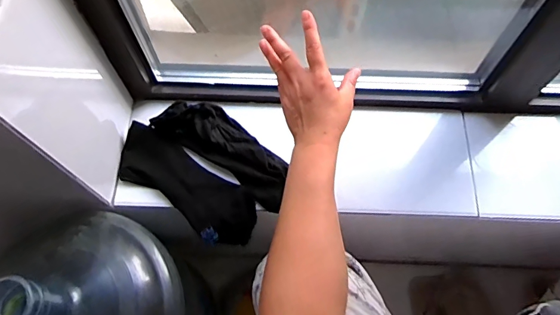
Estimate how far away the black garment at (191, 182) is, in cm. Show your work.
Edges: (150, 120), (278, 212)
Physical span ≈ 22.3 cm
Span in pixels = √((278 - 150)² + (212 - 120)²) = 158 px
Focal length ≈ 420 px
Depth = focal length × physical span / span in pixels = 420 × 22.3 / 158 = 59.3 cm
